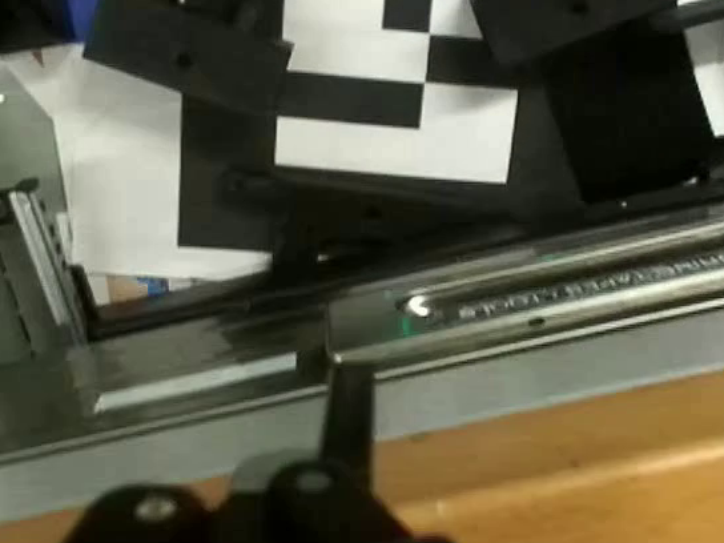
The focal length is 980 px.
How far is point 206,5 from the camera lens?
16.24 inches

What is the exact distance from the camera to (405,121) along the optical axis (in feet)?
1.410

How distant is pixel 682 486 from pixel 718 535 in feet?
0.055

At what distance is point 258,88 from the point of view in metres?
0.390

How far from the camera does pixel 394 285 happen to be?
14.33 inches

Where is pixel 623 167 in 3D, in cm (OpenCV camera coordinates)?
(11.8, -4.7, 43.8)

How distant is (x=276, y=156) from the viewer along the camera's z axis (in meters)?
0.433

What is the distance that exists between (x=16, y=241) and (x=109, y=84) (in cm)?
7.8

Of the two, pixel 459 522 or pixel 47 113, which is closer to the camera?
pixel 459 522

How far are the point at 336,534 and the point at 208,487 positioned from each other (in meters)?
0.151

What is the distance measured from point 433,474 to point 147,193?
0.245 meters

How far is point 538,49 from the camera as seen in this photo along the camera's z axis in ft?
1.281

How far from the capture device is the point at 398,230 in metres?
0.433

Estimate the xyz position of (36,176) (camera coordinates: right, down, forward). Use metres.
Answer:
(-0.143, -0.042, 0.434)

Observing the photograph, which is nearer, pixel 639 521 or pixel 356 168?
pixel 639 521

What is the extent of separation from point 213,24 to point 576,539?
9.69 inches

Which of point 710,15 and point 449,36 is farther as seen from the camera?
point 449,36

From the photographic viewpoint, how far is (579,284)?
12.57 inches

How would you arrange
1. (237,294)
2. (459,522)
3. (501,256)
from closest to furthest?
(459,522) < (501,256) < (237,294)

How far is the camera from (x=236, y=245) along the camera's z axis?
0.445m

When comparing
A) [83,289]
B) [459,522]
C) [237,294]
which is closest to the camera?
[459,522]

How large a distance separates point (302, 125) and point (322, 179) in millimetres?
25

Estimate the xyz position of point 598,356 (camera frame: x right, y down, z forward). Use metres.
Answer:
(0.067, 0.024, 0.275)
